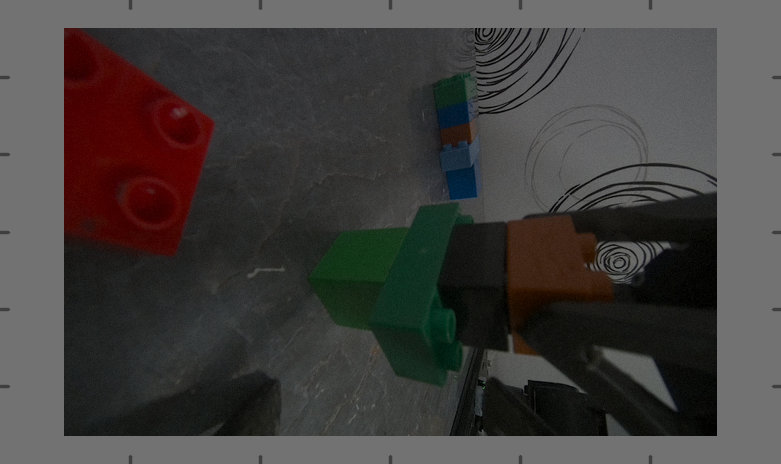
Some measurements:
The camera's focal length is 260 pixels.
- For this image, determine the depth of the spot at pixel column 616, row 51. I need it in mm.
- 482 millimeters
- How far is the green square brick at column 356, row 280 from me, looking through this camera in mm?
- 103 millimeters
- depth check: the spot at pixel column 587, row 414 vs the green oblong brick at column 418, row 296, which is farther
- The spot at pixel column 587, row 414
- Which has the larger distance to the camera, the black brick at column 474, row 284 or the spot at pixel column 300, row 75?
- The spot at pixel column 300, row 75
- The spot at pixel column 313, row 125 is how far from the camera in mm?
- 119 millimeters
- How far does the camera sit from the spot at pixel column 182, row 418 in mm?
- 68 millimeters
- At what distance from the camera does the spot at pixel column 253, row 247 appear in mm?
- 89 millimeters
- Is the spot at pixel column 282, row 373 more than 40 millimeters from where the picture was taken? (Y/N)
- Y
